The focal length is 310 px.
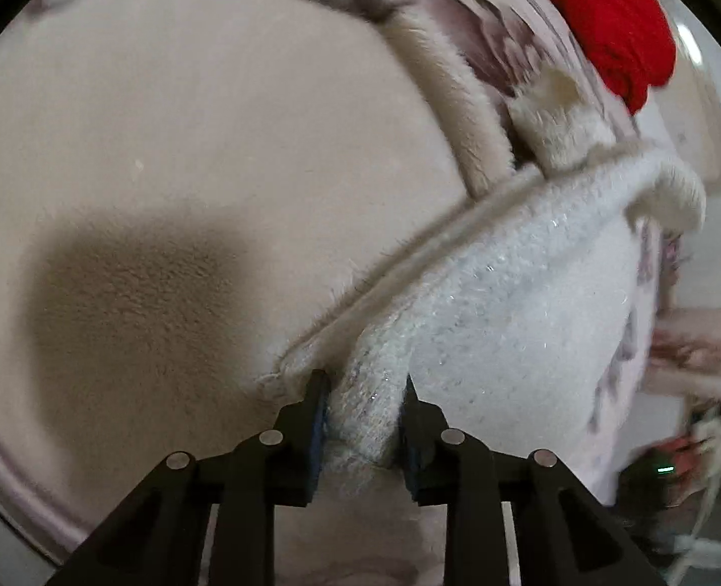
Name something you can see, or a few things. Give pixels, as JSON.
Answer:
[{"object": "white fleece", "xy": [505, 309]}]

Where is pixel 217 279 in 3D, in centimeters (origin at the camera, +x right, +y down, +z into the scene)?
(-5.0, -0.5, 10.1)

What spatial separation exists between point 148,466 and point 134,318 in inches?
2.32

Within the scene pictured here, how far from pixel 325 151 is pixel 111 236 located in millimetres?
90

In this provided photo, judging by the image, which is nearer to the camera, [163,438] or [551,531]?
[551,531]

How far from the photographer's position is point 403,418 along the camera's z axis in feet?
0.295

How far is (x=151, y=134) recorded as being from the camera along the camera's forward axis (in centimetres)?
8.5

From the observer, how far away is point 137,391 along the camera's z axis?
8.6 centimetres

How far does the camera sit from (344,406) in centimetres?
9.4

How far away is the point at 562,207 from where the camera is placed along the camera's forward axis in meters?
0.138

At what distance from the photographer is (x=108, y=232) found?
0.265 ft

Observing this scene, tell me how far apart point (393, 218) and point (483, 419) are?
4.54 inches

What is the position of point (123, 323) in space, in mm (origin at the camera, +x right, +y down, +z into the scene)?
(-83, 10, 85)

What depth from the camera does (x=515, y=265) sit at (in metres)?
0.129

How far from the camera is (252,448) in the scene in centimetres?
7.1

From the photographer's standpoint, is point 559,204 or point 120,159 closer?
point 120,159

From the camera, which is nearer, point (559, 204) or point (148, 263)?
point (148, 263)

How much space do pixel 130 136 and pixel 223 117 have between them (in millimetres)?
38
